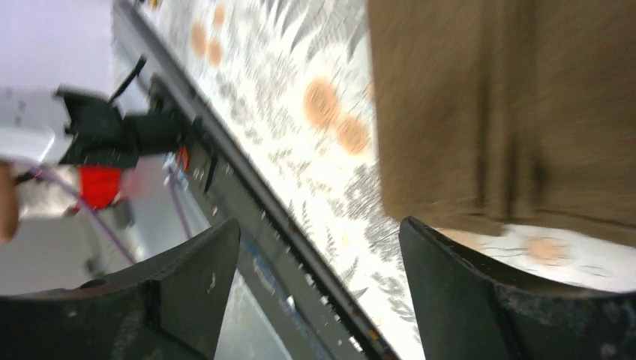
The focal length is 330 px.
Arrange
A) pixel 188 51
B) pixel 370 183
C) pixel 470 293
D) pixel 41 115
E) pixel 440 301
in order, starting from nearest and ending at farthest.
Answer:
pixel 470 293, pixel 440 301, pixel 370 183, pixel 41 115, pixel 188 51

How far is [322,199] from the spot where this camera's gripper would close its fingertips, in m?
0.14

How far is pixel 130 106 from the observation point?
60.7 centimetres

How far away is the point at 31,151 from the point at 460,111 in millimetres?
396

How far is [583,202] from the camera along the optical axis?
148 millimetres

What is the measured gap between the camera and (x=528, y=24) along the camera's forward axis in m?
0.15

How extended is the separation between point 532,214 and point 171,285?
169 millimetres

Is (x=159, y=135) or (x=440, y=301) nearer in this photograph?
(x=440, y=301)

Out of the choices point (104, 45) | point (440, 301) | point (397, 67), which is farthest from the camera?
point (104, 45)

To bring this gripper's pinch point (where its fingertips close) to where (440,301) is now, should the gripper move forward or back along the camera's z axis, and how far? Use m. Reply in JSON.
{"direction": "back", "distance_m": 0.049}

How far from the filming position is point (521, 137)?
0.16 meters

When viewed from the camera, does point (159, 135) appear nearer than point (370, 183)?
No

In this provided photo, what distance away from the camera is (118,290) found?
0.219ft

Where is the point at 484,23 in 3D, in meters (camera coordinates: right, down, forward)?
(0.082, -0.080, 0.161)

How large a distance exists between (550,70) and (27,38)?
73.0cm

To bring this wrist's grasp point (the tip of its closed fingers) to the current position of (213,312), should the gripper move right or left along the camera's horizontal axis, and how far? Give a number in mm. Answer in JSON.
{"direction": "left", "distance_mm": 38}

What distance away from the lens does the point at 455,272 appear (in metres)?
0.09

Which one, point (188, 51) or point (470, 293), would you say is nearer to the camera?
point (470, 293)

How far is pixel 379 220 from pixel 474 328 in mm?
172

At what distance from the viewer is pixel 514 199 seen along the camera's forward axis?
6.63 inches

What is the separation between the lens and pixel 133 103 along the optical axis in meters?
0.59

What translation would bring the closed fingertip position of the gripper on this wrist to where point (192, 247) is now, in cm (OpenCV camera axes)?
(-4.0, 0.2, -4.6)

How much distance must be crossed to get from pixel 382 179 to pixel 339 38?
111 mm

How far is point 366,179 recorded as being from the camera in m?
0.25

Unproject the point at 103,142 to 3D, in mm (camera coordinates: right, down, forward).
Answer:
(-246, -47, 364)

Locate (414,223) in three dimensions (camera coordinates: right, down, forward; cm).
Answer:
(3.8, 1.6, 13.2)

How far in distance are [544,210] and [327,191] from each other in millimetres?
163
